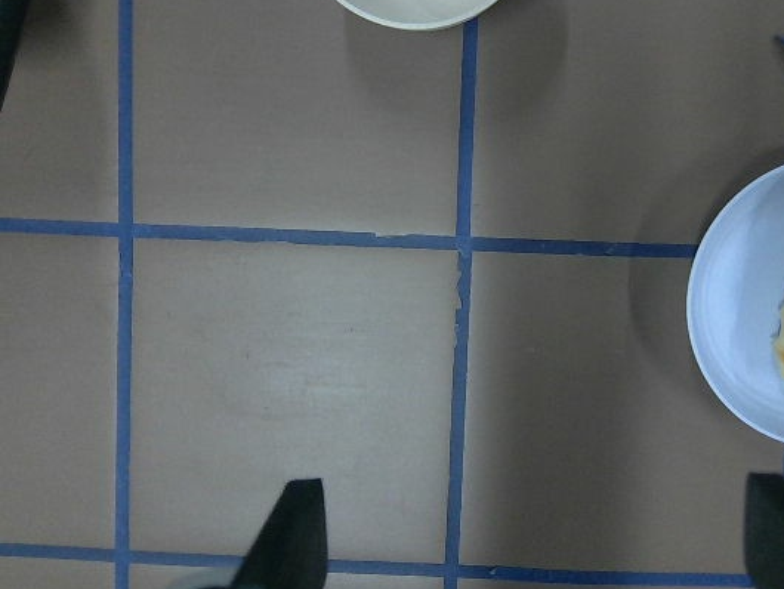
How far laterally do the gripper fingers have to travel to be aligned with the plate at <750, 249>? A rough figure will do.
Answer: right: 18 centimeters
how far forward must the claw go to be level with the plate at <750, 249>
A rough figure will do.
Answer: 33 centimeters
